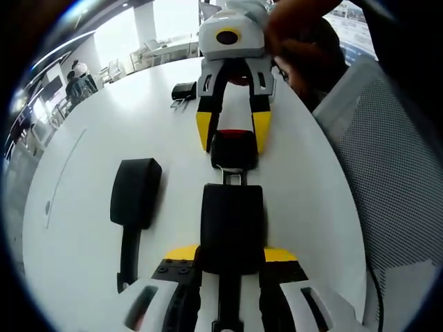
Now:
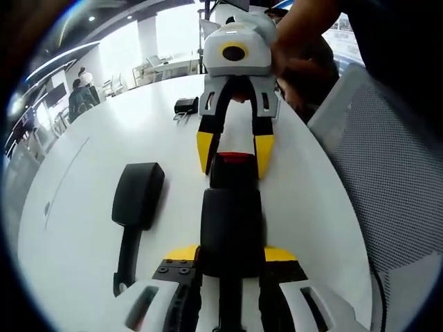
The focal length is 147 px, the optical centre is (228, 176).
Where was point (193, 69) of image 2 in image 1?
[193, 51]
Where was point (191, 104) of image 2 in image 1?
[189, 89]
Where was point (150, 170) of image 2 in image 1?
[146, 167]
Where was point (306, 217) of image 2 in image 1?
[309, 215]
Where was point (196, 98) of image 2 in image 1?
[195, 83]
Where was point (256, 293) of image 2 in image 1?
[256, 293]
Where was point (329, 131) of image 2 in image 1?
[335, 123]
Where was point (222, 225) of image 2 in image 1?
[223, 228]
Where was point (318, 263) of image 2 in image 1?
[317, 263]
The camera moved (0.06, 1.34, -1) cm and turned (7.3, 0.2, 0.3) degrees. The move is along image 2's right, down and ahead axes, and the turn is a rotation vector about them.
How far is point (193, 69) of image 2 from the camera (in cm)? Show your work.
Same point in image 1: (193, 51)
Lens distortion: too large to triangulate
Depth by eye ≈ 233.2 cm
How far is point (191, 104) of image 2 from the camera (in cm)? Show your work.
Same point in image 1: (189, 89)
Lens distortion: too large to triangulate
Depth by eye ≈ 25.9 cm
